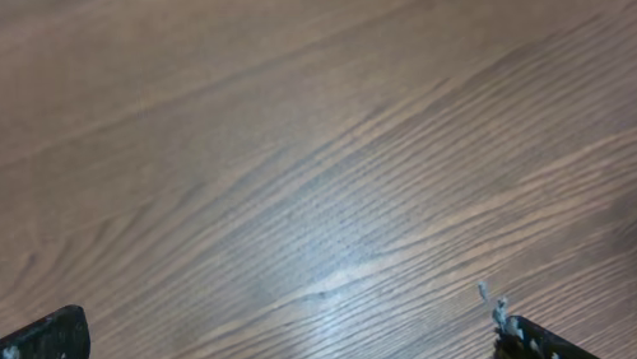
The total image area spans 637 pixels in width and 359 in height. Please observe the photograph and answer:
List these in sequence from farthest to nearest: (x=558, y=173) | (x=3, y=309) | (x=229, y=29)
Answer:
(x=229, y=29)
(x=558, y=173)
(x=3, y=309)

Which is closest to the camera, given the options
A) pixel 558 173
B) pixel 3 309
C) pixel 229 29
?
pixel 3 309

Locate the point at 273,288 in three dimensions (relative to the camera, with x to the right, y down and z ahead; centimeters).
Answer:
(-3.6, 8.7, 32.7)

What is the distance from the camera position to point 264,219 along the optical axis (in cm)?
34.7

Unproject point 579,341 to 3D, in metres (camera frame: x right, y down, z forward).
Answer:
(0.202, 0.127, 0.327)

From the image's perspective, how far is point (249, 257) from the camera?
0.335m

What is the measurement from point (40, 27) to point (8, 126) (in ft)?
0.377

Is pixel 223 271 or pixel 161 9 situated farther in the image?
pixel 161 9

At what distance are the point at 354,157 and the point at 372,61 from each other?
10.7 centimetres

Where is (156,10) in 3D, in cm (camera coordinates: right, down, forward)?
(-16.9, -17.5, 42.4)

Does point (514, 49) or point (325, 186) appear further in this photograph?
point (514, 49)

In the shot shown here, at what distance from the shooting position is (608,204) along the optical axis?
1.219ft

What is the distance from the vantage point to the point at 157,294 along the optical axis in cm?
31.9

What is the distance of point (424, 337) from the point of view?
32.0cm

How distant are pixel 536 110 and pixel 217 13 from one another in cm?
33.2

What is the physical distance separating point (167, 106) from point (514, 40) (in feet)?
1.162

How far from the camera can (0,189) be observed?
1.127 feet

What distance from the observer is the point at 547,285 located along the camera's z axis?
1.121ft

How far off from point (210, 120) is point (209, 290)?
0.154 m

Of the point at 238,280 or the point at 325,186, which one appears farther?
the point at 325,186

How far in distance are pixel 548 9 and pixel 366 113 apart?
24.3 cm

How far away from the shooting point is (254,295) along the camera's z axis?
32.4 centimetres

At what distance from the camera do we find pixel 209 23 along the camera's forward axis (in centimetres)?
42.1
